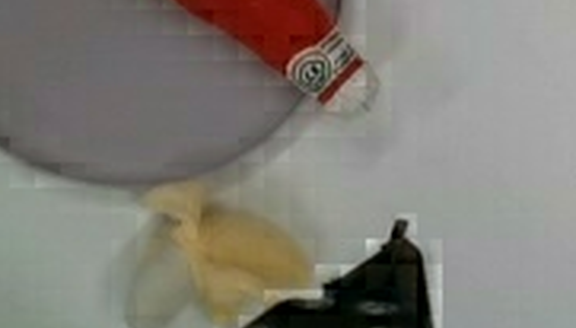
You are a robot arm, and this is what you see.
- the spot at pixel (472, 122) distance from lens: 543mm
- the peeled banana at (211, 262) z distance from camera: 540mm
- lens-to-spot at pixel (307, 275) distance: 542mm
